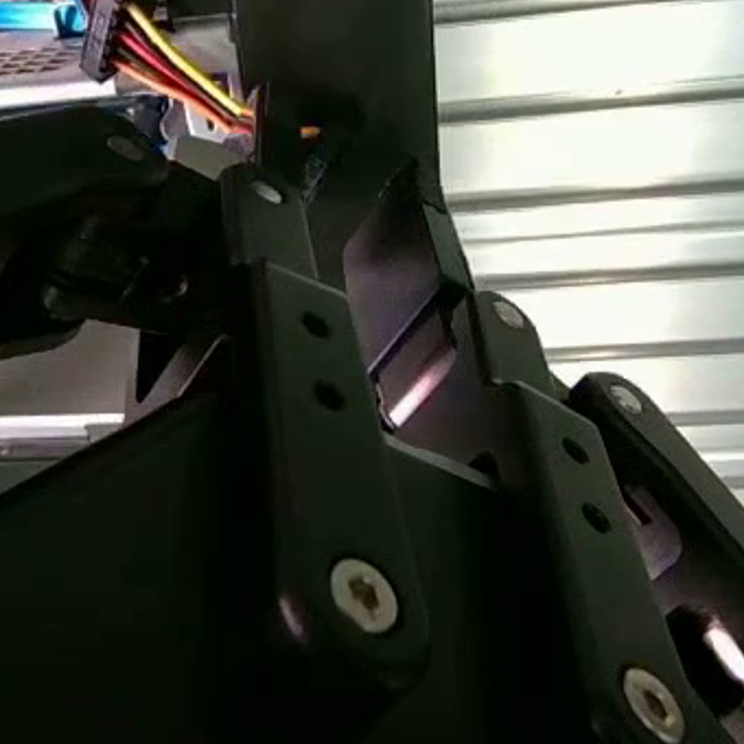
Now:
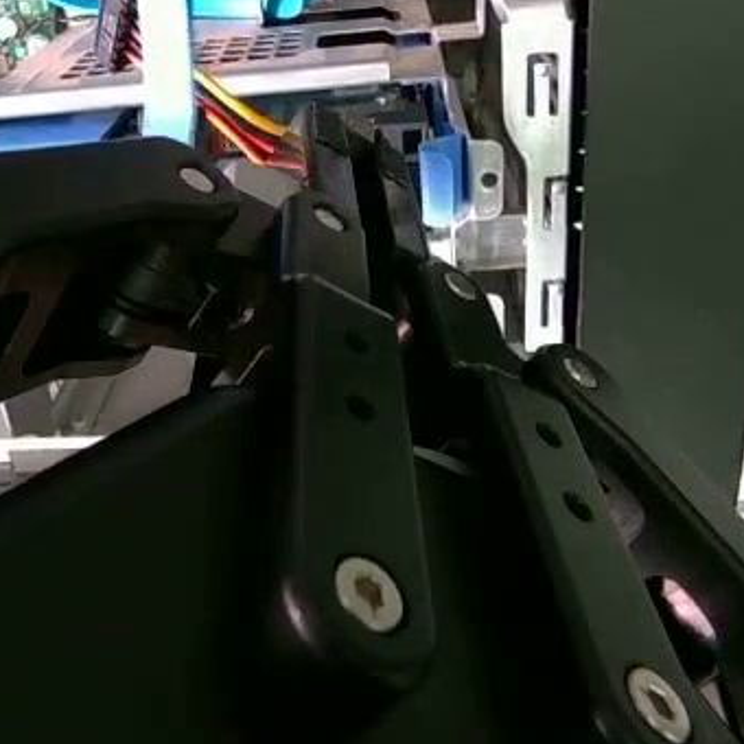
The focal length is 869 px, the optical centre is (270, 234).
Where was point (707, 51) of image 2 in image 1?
[349, 69]
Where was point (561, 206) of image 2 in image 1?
hidden
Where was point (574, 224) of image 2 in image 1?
hidden
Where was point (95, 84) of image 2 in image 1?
out of view
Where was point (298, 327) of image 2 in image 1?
on the gripper
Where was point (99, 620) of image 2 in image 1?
on the gripper
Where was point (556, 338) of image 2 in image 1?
hidden
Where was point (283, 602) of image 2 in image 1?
on the gripper
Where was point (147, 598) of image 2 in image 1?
on the gripper
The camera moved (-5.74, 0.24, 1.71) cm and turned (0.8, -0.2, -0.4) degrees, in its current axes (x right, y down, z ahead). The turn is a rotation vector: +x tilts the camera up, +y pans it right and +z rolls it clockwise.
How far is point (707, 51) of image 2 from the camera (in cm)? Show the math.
In image 1: (349, 69)
Lens distortion: small
With the camera's turn undone = (349, 69) rotated by (-0.8, 0.2, 0.4) degrees = (353, 82)
Disparity in x = 353 - 707 = -354 px
Pixels from centre = 353 - 270 = 83 px
Depth = (focal length * move right - pixels from centre * move ahead) / disparity = (869 * (-5.74) - 83 * 1.71) / (-354) = (-4988.06 - 141.93) / (-354) = -5129.99 / (-354) = 14.5 cm
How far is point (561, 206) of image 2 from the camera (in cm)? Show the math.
In image 1: hidden, so can't triangulate
Depth ~ 16.3 cm
